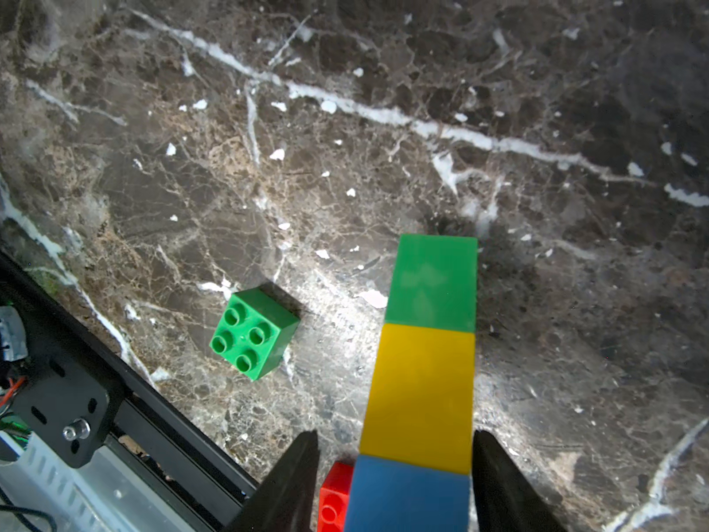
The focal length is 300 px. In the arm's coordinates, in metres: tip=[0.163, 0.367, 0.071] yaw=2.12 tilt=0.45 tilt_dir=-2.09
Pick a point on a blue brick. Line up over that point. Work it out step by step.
Blue brick: pixel (403, 497)
Spot straight below the gripper: (394, 444)
Error right in the picture ~ 0.007 m
Error up in the picture ~ 0.000 m
Picture right, in the arm's axes = (cos(yaw), sin(yaw)) = (cos(2.12), sin(2.12)) = (-0.522, 0.853)
Picture up, in the arm's axes = (-sin(yaw), cos(yaw)) = (-0.853, -0.522)
Move = error right * picture right + error up * picture up = 0.007 * (-0.522, 0.853) + 0.000 * (-0.853, -0.522) = (-0.004, 0.006) m
Goal = tip + move = (0.163, 0.367) + (-0.004, 0.006) = (0.159, 0.373) m
Distance to move = sqrt((-0.004)**2 + 0.006**2) = 0.007 m
Already lined up (within 0.02 m)? 0.007 < 0.02, so yes
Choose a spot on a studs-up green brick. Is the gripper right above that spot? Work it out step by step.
Studs-up green brick: pixel (256, 327)
Spot straight below the gripper: (394, 444)
Error right in the picture ~ -0.077 m
Error up in the picture ~ 0.021 m
Picture right, in the arm's axes = (cos(yaw), sin(yaw)) = (cos(2.12), sin(2.12)) = (-0.522, 0.853)
Picture up, in the arm's axes = (-sin(yaw), cos(yaw)) = (-0.853, -0.522)
Move = error right * picture right + error up * picture up = -0.077 * (-0.522, 0.853) + 0.021 * (-0.853, -0.522) = (0.022, -0.077) m
Goal = tip + move = (0.163, 0.367) + (0.022, -0.077) = (0.185, 0.290) m
Distance to move = sqrt(0.022**2 + (-0.077)**2) = 0.080 m
Lined up (within 0.02 m)? 0.080 >= 0.02, so no
